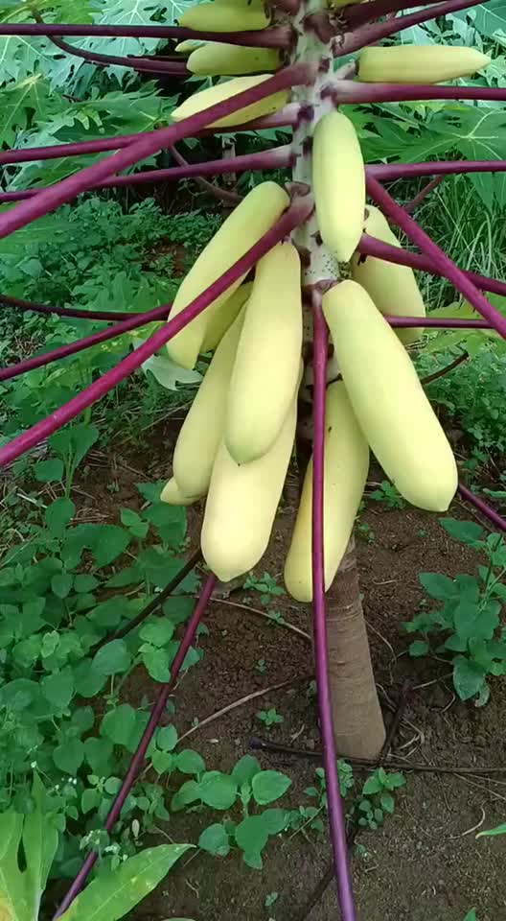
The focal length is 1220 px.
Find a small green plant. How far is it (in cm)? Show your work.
Position in the image: (247, 802)
Edge pixels: (199, 777), (274, 836)
Size in pixels = √((274 − 199)² + (836 − 777)²) = 95 px
Actual size ≈ 13.7 cm
Depth = focal length × actual size ÷ size in pixels = 1220 × 13.7 ÷ 95 = 175.9 cm
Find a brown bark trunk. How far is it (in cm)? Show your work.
Position in the image: (352, 668)
Edge pixels: (352, 537), (359, 756)
Size in pixels = √((359 − 352)² + (756 − 537)²) = 219 px
Actual size ≈ 33.0 cm
Depth = focal length × actual size ÷ size in pixels = 1220 × 33.0 ÷ 219 = 183.8 cm
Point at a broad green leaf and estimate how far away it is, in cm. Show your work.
Position in the image: (38, 845)
Edge pixels: (36, 916), (38, 778)
Size in pixels = √((38 − 36)² + (916 − 778)²) = 138 px
Actual size ≈ 18.0 cm
Depth = focal length × actual size ÷ size in pixels = 1220 × 18.0 ÷ 138 = 159.1 cm
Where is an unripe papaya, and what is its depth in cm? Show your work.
Position in the image: (390, 400)
Edge pixels: (336, 285), (440, 509)
Size in pixels = √((440 − 336)² + (509 − 285)²) = 247 px
Actual size ≈ 26.3 cm
Depth = focal length × actual size ÷ size in pixels = 1220 × 26.3 ÷ 247 = 129.9 cm
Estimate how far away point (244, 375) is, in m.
1.308
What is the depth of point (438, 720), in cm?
207.5
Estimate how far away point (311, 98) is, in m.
1.404
